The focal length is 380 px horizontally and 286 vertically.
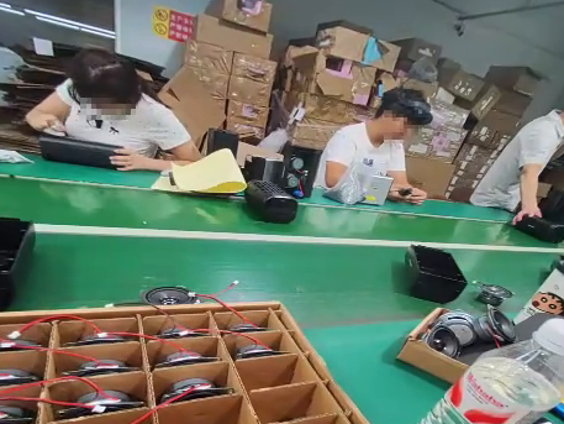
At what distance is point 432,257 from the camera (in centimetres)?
84.4

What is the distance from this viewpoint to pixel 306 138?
15.295 ft

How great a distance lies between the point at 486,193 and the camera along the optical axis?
8.744 ft

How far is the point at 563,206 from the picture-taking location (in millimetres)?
2405

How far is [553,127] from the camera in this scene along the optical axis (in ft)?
7.545

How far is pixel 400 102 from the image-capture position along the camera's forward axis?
6.461 feet

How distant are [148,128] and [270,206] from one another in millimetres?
801

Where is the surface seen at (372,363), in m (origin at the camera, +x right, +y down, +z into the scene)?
(0.125, 0.273, 0.472)

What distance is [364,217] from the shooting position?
165.0 cm

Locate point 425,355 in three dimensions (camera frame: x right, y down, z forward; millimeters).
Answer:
(187, 242, 441)

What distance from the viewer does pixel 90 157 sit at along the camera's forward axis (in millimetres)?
1477

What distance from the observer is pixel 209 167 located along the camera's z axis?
1.383 m

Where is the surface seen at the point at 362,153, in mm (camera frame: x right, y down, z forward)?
(430, -376, 2145)
